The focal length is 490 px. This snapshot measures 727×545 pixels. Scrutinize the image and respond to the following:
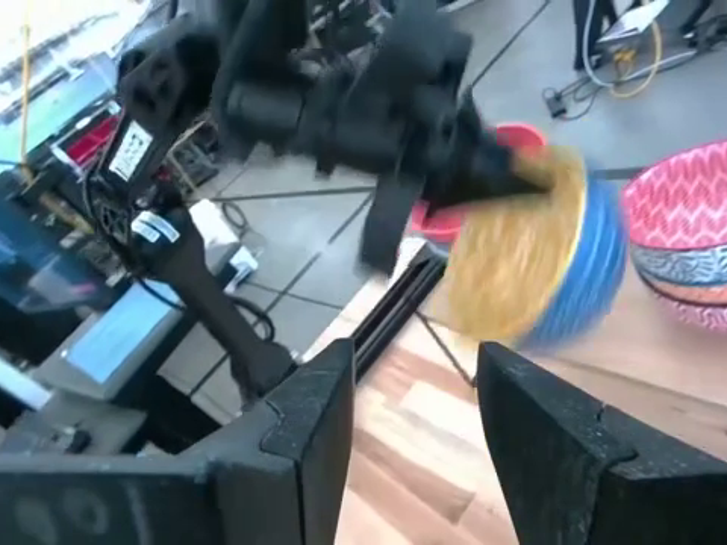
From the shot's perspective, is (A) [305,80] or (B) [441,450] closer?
(A) [305,80]

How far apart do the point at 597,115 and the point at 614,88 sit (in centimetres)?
28.4

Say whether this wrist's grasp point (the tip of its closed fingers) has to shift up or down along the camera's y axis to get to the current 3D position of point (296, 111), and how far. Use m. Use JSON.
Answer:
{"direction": "up", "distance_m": 0.119}

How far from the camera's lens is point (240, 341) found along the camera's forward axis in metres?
0.670

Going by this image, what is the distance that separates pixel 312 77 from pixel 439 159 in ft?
0.308

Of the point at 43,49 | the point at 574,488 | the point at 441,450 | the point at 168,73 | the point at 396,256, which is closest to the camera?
the point at 574,488

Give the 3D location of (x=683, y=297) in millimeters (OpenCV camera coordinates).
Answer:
(220, 17, 331)

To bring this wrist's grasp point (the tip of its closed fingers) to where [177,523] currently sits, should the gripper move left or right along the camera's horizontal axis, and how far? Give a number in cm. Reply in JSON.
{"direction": "left", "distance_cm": 2.6}

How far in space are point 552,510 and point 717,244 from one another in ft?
0.940

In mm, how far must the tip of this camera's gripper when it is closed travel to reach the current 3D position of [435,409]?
588

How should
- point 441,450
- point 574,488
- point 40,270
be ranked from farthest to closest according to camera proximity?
point 40,270 > point 441,450 > point 574,488

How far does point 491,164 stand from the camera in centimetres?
31.2

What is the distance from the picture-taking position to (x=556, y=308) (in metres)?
0.271

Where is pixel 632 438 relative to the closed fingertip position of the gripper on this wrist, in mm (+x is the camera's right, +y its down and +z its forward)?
(22, 2, -47)

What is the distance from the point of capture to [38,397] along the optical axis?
1.553 m

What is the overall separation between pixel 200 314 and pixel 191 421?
548 millimetres

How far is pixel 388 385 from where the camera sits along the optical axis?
0.753 meters

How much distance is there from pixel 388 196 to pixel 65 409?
1.277 metres

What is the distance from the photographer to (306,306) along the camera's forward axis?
9.700ft

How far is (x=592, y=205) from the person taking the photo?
0.270 m

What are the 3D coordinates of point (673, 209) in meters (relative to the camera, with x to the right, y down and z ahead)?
(0.207, -0.042, 0.322)

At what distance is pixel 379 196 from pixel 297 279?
3.053 metres

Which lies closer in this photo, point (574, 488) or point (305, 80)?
point (574, 488)

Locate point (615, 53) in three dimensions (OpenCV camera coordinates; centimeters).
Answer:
(156.3, -135.6, 300.4)

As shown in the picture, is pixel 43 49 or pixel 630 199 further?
pixel 43 49

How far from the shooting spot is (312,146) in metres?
0.311

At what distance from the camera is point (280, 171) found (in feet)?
17.283
